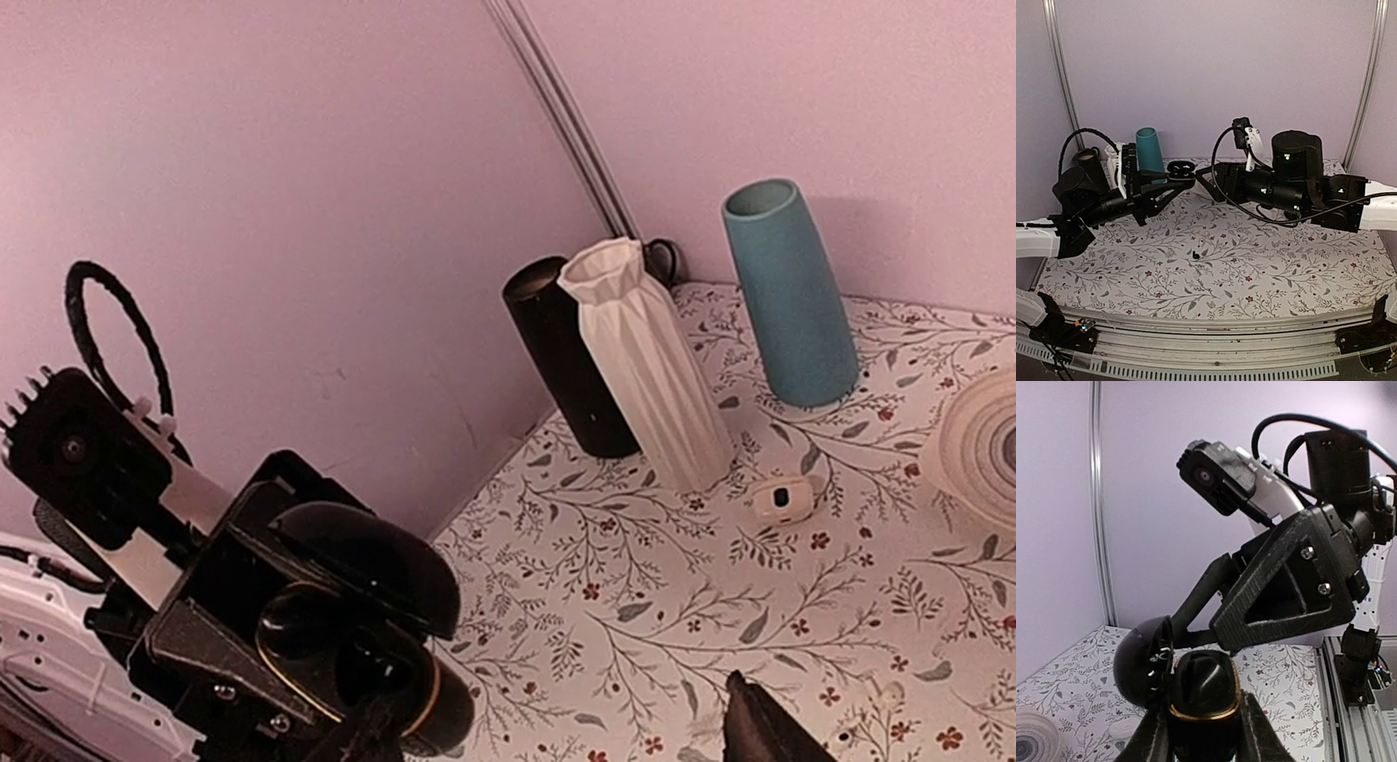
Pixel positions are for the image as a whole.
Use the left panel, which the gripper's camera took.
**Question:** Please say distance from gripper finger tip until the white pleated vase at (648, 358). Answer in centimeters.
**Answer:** The white pleated vase at (648, 358) is 38.5 cm away.

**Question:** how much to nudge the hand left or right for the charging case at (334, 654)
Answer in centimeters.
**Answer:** Close to 4.6 cm to the left.

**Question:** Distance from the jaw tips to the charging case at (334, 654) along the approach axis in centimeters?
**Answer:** 1.6 cm along the approach axis.

